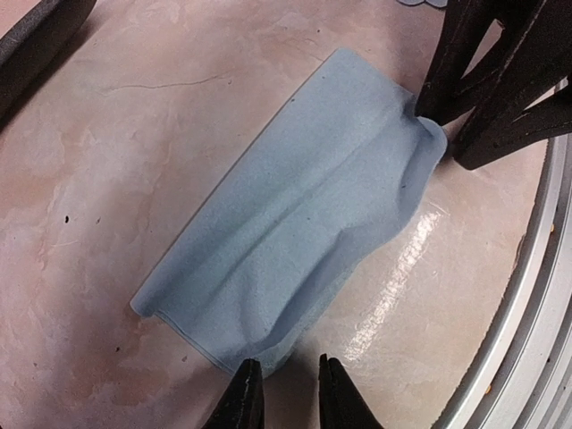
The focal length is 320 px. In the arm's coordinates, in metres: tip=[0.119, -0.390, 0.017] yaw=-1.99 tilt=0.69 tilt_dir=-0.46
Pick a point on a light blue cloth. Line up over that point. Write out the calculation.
Light blue cloth: pixel (331, 182)
Spot straight below the gripper: (289, 364)
Offset right in the image ≈ 0.017 m
Offset up in the image ≈ 0.067 m
Image right, in the arm's axes = (cos(yaw), sin(yaw)) = (cos(-1.99), sin(-1.99)) = (-0.407, -0.913)
Image up, in the arm's axes = (-sin(yaw), cos(yaw)) = (0.913, -0.407)
Move = offset right × image right + offset up × image up = 0.017 × (-0.407, -0.913) + 0.067 × (0.913, -0.407) = (0.054, -0.043) m
Goal = tip + move = (0.119, -0.390) + (0.054, -0.043) = (0.173, -0.433) m
Distance to move = √(0.054² + (-0.043)²) = 0.069 m
Lined up to begin with (within 0.02 m)? 0.069 ≥ 0.02, so no
